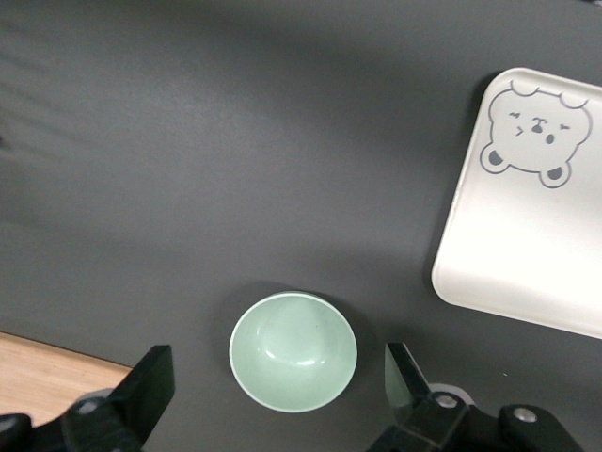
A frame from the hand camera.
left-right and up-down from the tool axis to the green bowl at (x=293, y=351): left: 0.003 meters, down: 0.103 meters
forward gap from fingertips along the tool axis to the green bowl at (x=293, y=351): 0.253 meters
